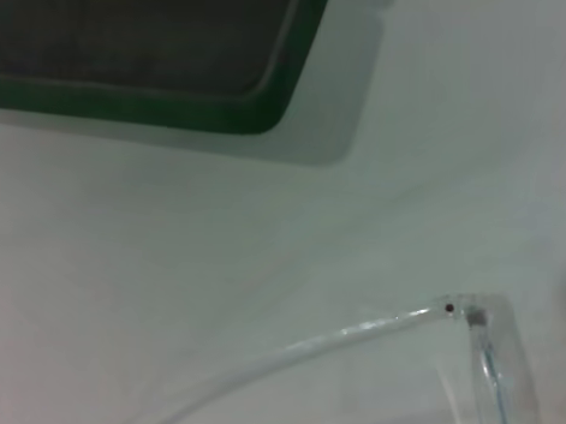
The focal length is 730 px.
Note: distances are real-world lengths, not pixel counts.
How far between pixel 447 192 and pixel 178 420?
0.118 metres

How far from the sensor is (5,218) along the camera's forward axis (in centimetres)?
27.4

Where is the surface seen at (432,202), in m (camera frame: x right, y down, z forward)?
(0.052, -0.003, 0.251)

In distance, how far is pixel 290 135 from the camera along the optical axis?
27.1 cm

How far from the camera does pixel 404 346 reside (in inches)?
9.09

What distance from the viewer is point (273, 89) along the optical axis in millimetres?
259

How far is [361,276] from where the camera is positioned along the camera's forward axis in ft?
0.798

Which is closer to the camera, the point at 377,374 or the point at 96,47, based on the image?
the point at 377,374

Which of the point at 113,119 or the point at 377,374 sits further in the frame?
the point at 113,119

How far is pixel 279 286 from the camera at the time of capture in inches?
9.70

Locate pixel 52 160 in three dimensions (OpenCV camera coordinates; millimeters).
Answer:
(-86, -19, 282)

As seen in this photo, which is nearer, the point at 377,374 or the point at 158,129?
the point at 377,374

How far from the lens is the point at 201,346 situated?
0.242 meters

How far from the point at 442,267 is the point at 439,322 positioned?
19 millimetres

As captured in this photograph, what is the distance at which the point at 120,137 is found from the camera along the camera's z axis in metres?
0.281

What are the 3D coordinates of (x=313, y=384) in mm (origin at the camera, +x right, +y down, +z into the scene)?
(10, 55, 230)

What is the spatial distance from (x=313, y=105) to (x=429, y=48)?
0.050 m

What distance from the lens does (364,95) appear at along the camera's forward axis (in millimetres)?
273

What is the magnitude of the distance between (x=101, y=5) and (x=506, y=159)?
173 millimetres
